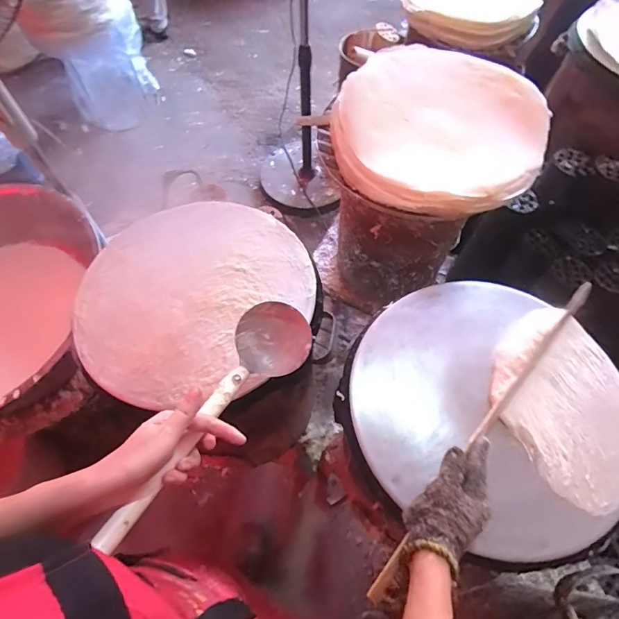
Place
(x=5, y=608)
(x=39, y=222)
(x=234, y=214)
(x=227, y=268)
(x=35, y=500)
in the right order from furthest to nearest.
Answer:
(x=39, y=222)
(x=234, y=214)
(x=227, y=268)
(x=35, y=500)
(x=5, y=608)

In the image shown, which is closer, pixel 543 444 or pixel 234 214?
pixel 543 444

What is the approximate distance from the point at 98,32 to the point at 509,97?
160.8 cm

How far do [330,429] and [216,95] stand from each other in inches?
67.54

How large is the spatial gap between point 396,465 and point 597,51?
3.553ft

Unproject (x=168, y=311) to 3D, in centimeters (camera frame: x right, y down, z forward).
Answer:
(-21.8, 0.4, 64.7)

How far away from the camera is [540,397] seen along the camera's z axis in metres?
0.563

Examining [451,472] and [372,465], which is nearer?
[451,472]

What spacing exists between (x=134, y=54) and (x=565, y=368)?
6.983 feet

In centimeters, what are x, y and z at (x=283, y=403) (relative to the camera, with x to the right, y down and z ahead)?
(-4.5, 16.4, 72.6)

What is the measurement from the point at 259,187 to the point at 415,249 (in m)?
1.120

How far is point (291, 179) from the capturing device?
1772 millimetres

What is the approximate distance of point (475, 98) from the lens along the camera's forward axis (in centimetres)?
80.2

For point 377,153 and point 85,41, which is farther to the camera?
point 85,41

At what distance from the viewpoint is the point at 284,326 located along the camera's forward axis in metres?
0.541

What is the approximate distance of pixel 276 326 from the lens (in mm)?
541

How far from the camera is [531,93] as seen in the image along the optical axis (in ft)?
2.557

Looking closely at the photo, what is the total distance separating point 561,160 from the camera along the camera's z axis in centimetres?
104.6

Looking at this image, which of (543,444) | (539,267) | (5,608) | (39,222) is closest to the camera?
(5,608)

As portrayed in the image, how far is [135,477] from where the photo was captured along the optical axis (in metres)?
0.367

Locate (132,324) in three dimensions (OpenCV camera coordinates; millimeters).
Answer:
(-272, 23, 643)

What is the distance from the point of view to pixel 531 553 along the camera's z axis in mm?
488

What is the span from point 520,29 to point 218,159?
1.221m
